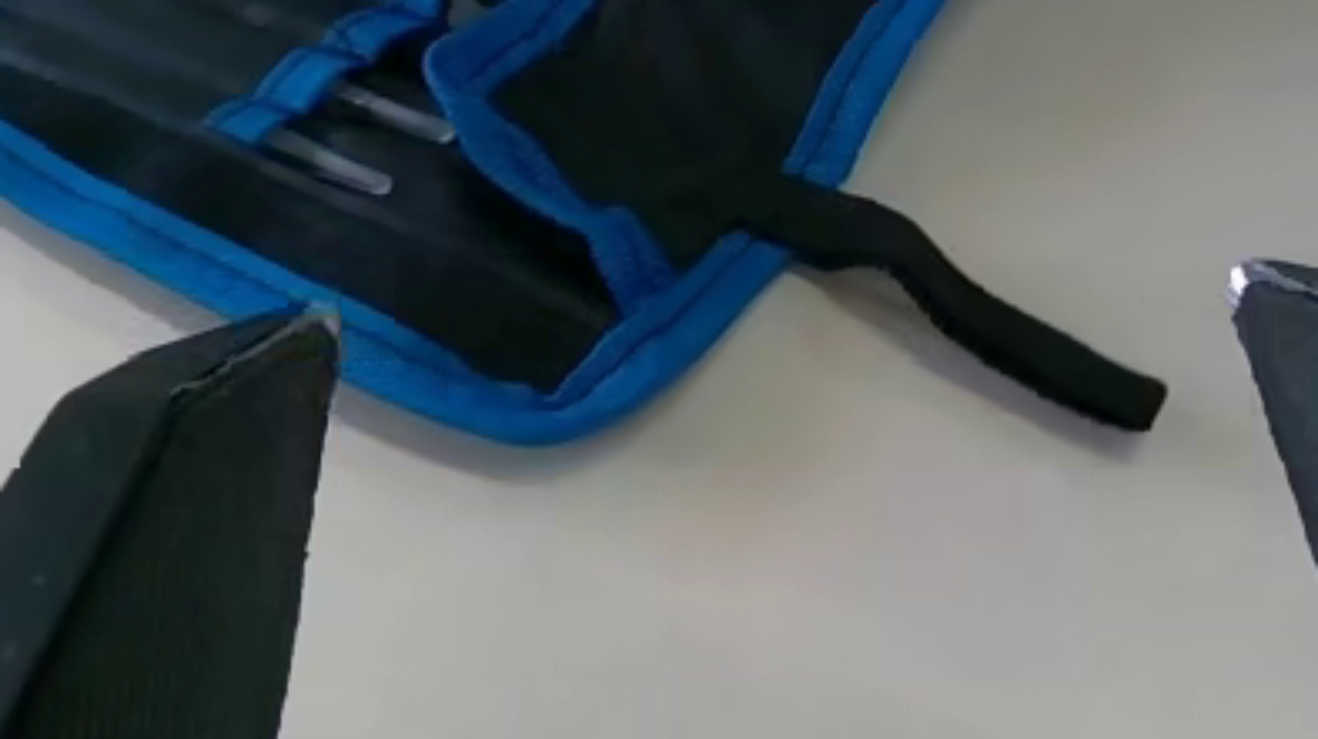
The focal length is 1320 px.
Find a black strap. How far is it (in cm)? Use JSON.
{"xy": [831, 225], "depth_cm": 20.4}
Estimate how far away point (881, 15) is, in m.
0.242
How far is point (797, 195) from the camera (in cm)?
20.9
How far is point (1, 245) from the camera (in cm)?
19.6
